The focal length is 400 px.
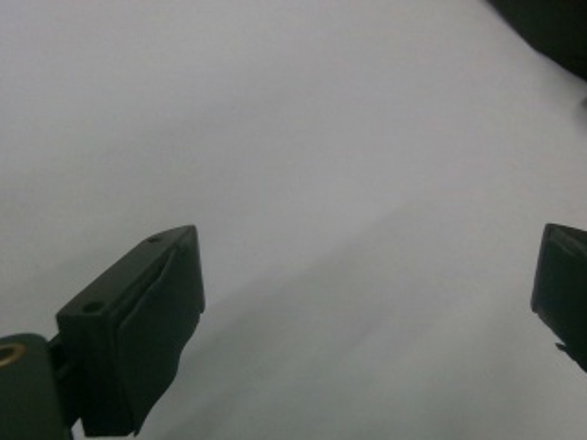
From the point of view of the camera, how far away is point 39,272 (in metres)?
0.127

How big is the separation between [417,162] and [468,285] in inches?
2.22

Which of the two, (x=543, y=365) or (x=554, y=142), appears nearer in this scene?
(x=543, y=365)

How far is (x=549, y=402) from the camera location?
0.409 ft

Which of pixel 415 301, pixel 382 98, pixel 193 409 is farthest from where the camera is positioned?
pixel 382 98

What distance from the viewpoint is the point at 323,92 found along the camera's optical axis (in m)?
0.181

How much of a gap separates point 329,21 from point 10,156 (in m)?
0.155

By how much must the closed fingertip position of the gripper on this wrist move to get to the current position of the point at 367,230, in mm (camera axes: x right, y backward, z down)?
(9, -36, -4)

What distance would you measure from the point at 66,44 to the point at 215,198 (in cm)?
9.7

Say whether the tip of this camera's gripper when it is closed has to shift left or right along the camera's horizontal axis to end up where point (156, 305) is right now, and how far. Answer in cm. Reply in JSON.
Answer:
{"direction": "left", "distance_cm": 4.4}

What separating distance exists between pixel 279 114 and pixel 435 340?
10.9 centimetres

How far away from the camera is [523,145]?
18.1 centimetres

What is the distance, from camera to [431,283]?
0.141m

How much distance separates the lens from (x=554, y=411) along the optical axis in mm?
123

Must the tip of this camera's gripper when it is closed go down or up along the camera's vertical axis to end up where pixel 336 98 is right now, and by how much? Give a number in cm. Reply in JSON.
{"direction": "up", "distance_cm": 6.3}

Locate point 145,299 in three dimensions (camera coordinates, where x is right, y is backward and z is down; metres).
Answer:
(-0.025, -0.071, 0.014)

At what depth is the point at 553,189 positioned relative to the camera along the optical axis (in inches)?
6.71

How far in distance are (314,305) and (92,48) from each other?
14.3cm

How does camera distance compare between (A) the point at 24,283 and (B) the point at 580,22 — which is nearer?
(A) the point at 24,283

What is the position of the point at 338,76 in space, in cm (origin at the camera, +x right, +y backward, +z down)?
(2.2, -18.8, -6.8)

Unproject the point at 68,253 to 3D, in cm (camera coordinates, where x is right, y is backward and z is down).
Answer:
(-7.0, -13.1, 1.1)

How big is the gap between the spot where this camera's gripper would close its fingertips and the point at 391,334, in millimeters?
38

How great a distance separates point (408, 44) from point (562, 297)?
6.65 inches

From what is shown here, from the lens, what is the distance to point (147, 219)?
14.0 centimetres

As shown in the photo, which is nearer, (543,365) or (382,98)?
(543,365)

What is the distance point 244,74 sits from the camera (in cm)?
18.0

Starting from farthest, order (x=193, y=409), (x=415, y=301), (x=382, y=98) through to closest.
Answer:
(x=382, y=98)
(x=415, y=301)
(x=193, y=409)
